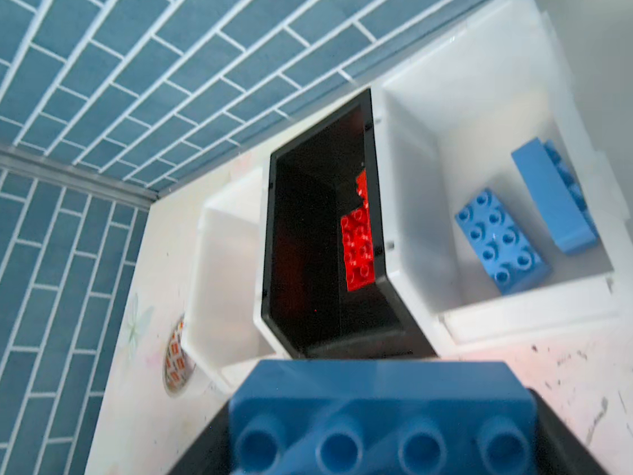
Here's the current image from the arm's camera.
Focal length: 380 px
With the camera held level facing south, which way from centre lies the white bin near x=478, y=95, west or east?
west
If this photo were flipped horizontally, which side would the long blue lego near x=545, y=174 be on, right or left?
left
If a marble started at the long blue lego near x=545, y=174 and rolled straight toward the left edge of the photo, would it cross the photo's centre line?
yes
